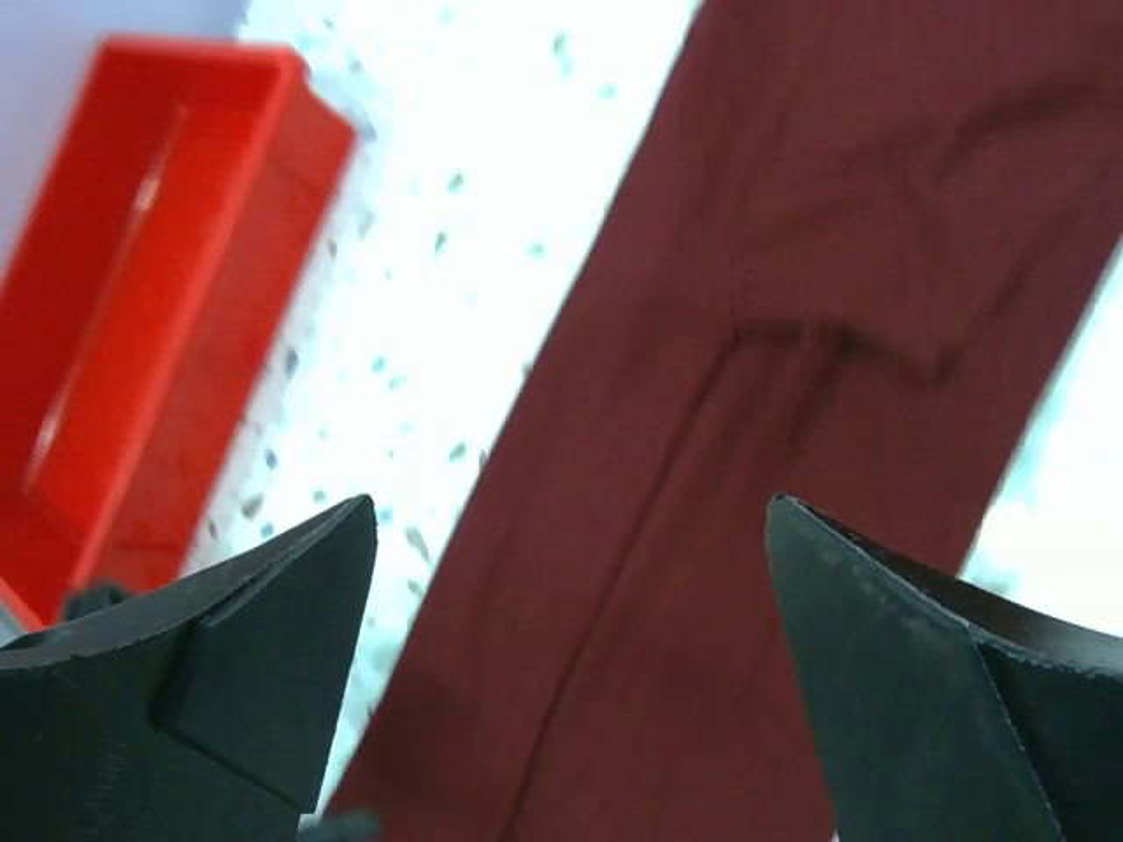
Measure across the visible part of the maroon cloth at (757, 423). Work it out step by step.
Physical span ≈ 23.3 cm
Opposite edges: (555, 328), (976, 526)
Span in pixels = √((976 − 555)² + (526 − 328)²) = 465 px
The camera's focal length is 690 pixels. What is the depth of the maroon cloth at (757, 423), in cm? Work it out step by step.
Distance from the camera = focal length × physical span ÷ span in pixels = 690 × 23.3 ÷ 465 = 34.6 cm
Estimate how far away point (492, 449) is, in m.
0.407
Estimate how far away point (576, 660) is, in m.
0.358
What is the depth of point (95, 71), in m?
0.589
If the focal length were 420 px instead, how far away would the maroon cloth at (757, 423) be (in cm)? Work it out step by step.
Distance from the camera = focal length × physical span ÷ span in pixels = 420 × 23.3 ÷ 465 = 21.0 cm
